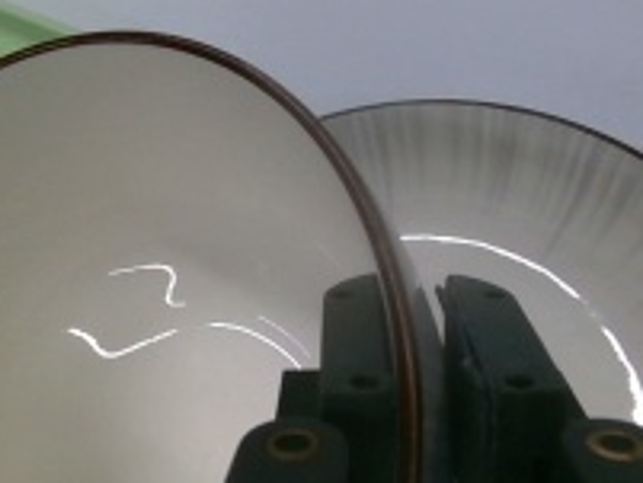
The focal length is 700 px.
Input: Can you tell if the surface at column 583, row 225 is closer to the camera than the surface at column 529, row 430? Reply YES or NO.
Output: NO
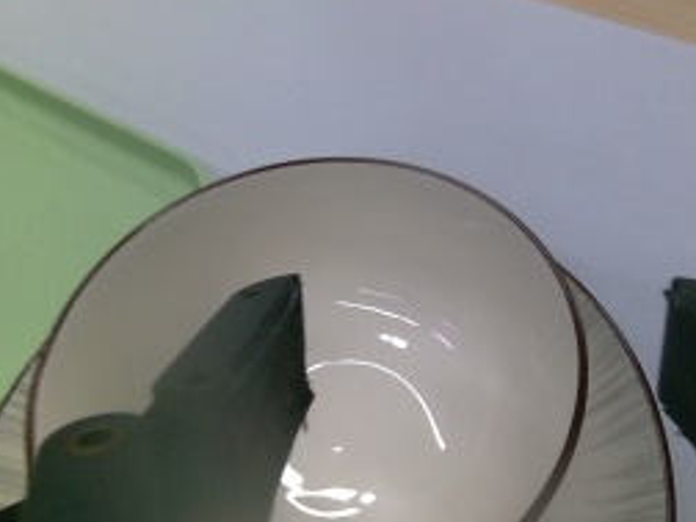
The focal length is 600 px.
Input: Can you tell if the surface at column 429, row 17 is closer to the camera than the surface at column 200, row 313? Reply YES or NO.
Output: NO
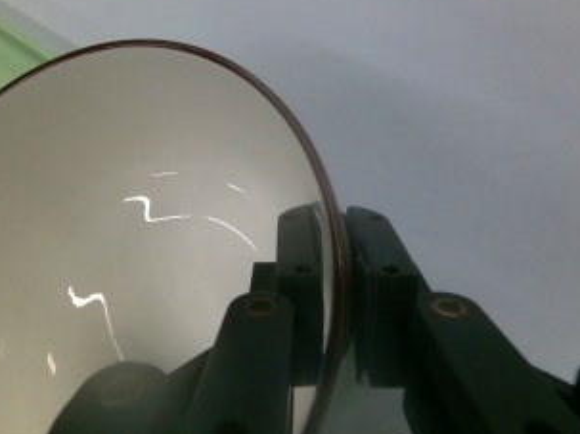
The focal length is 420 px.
Input: Can you tell if the surface at column 391, row 138 is closer to the camera than the surface at column 255, row 58? Reply YES or NO.
Output: YES
